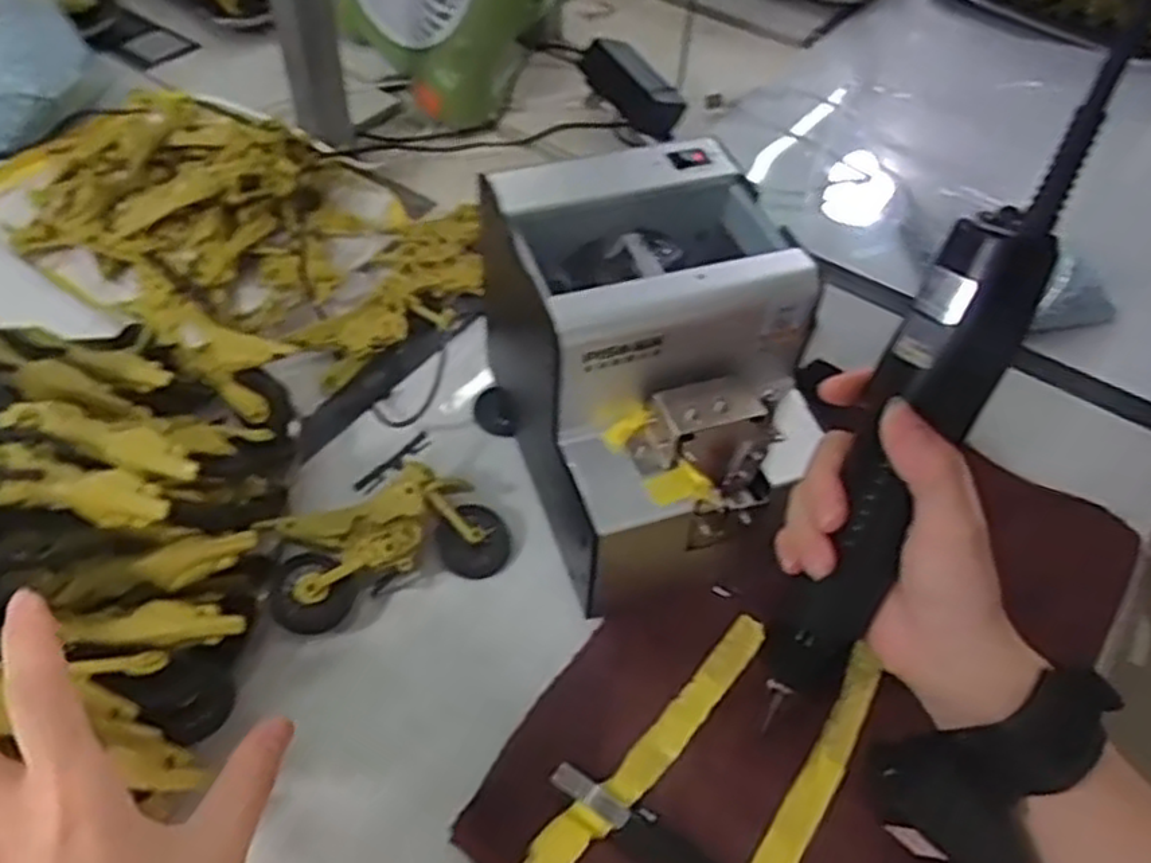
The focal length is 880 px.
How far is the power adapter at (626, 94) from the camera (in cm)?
71.5
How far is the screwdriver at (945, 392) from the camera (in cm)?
34.1
